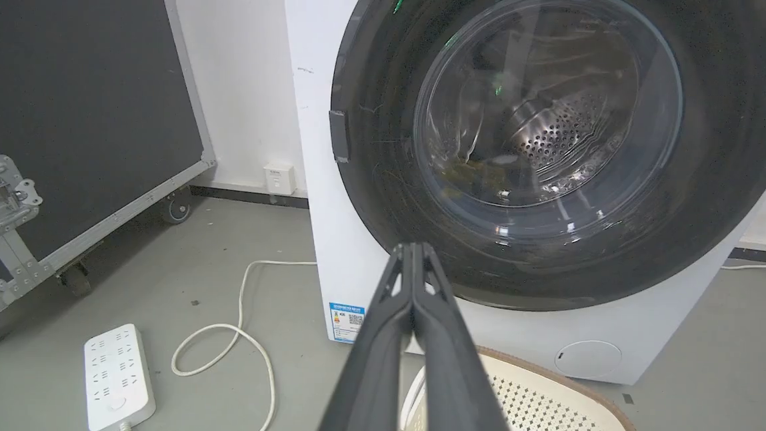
Q: How wide does the white power strip at column 121, row 402 measure, in cm? Reply in plain English.
A: Roughly 11.0 cm.
Q: Checking: how far is the white power strip at column 121, row 402 from my camera right now, in cm? Reply in plain English.
A: Looks like 54.8 cm.
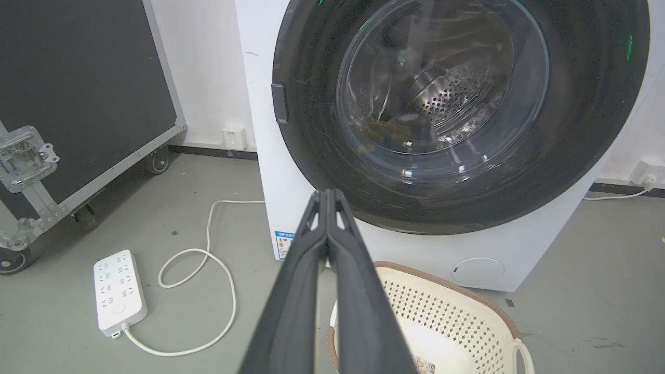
Q: Checking: how far is the machine at column 449, row 108 from my camera right now, in cm? Reply in plain English.
A: Looks like 43.0 cm.
